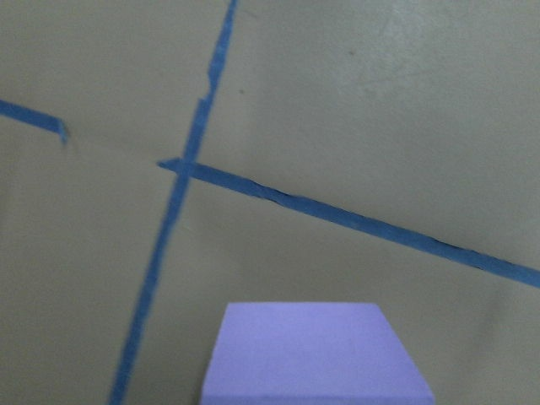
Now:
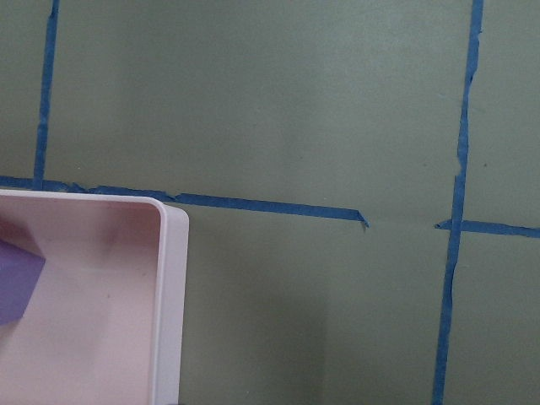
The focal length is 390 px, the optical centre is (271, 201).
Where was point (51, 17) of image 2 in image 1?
out of view
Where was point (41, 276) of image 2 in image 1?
out of view
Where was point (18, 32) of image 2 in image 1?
out of view
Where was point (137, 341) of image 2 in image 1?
out of view
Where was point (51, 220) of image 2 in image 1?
out of view
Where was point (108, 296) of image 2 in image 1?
out of view
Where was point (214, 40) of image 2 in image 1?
out of view
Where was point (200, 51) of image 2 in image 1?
out of view
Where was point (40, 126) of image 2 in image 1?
out of view
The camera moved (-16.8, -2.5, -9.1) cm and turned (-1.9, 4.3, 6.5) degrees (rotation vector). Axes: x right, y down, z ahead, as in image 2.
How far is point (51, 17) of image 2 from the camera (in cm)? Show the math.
In image 1: out of view, so can't triangulate
Depth by eye: about 37.7 cm
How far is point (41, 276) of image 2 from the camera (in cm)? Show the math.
In image 1: out of view, so can't triangulate
Depth by eye: about 37.4 cm
